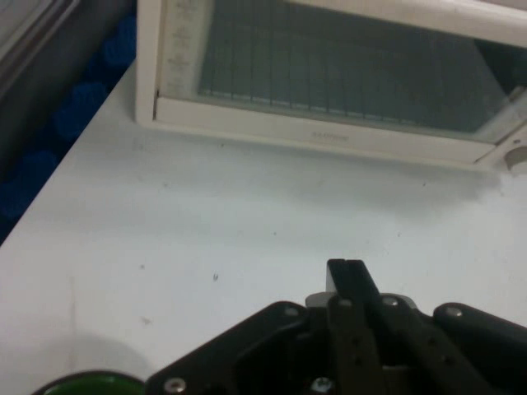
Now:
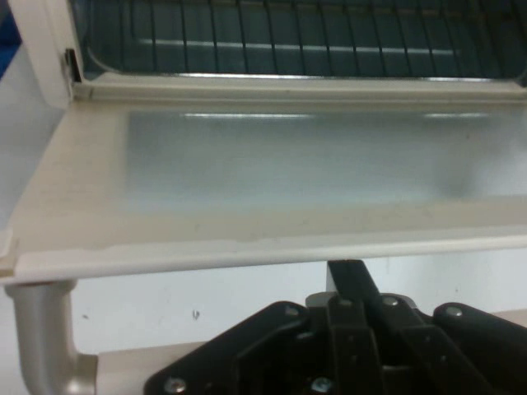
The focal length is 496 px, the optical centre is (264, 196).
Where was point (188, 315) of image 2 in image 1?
[211, 275]
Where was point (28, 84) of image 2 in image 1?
[121, 109]
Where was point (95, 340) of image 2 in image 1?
[147, 281]
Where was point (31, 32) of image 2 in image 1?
[144, 76]
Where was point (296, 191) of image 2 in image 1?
[296, 203]
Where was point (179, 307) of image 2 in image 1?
[206, 269]
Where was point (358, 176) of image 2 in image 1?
[341, 199]
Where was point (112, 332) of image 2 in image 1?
[159, 278]
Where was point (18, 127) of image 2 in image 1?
[111, 136]
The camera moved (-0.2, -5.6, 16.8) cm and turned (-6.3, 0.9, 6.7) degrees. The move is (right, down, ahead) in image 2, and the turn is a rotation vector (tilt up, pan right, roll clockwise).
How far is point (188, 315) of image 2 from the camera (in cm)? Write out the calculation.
Same point in image 1: (211, 275)
Lens distortion: small
Without the rotation = (211, 275) rotated by (6.3, -0.9, -6.7) degrees = (210, 226)
Shift in y = 226 - 315 = -89 px
Pixels from centre = 226 - 196 = 30 px
Depth = (focal length * move down - pixels from centre * move ahead) / shift = (496 * (-5.6) - 30 * 16.8) / (-89) = (-2777.6 - 504) / (-89) = -3281.6 / (-89) = 36.9 cm
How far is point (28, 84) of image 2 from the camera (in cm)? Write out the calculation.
Same point in image 1: (121, 109)
Lens distortion: small
Without the rotation = (121, 109) rotated by (6.3, -0.9, -6.7) degrees = (96, 69)
Shift in x = 96 - 28 = 68 px
Pixels from centre = 96 - 264 = -168 px
Depth = (focal length * move right - pixels from centre * move ahead) / shift = (496 * (-0.2) - (-168) * 16.8) / 68 = (-99.2 - (-2822.4)) / 68 = 2723.2 / 68 = 40.0 cm
